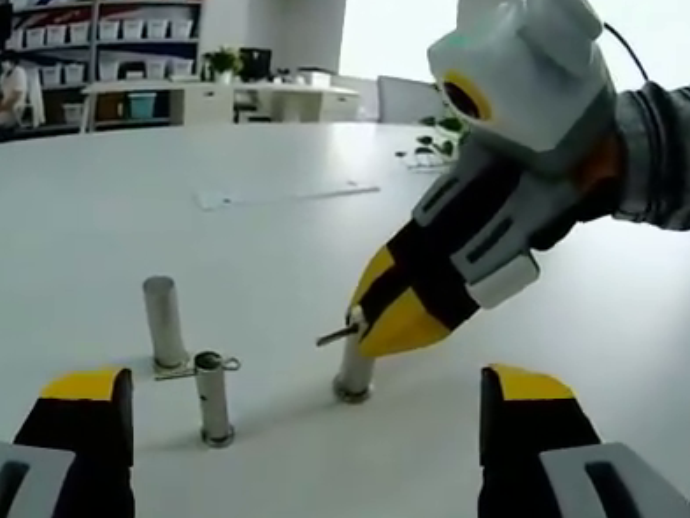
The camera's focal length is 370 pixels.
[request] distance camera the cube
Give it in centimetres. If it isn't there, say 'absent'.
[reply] absent
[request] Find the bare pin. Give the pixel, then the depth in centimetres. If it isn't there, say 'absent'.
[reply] [167, 323], 19.7 cm
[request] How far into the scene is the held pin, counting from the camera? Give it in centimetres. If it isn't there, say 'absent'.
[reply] Its depth is about 21.2 cm.
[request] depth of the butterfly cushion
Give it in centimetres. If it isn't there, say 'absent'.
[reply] absent
